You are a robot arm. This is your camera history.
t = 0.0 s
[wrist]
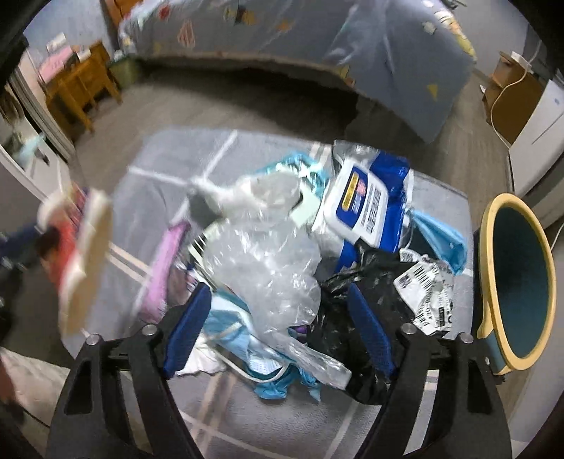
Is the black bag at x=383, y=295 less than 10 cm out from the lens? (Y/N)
N
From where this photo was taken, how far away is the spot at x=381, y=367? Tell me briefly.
Roughly 6.2 cm from the viewpoint.
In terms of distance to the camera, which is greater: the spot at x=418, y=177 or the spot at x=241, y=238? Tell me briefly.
the spot at x=418, y=177
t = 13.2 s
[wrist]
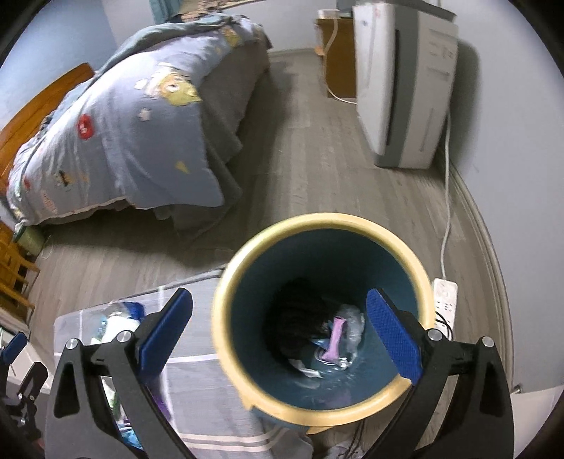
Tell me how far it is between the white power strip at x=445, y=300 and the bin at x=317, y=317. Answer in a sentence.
It's about 32.0 cm.
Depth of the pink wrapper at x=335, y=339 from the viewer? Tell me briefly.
Approximately 37.7 cm.
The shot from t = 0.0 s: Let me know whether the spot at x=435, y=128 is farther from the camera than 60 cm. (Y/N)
N
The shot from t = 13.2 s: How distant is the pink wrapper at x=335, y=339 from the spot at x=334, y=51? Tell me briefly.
Looks like 122.8 cm.
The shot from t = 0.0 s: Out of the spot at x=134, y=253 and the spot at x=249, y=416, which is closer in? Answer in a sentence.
The spot at x=249, y=416 is the nearer one.
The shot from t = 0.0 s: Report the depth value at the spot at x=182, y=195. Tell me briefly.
About 24.9 cm.
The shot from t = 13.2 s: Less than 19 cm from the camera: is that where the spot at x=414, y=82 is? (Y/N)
N
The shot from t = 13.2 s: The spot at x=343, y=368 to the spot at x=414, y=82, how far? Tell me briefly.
Approximately 73.0 cm.
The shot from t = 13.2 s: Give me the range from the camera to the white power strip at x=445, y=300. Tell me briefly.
Looks like 38.5 cm.
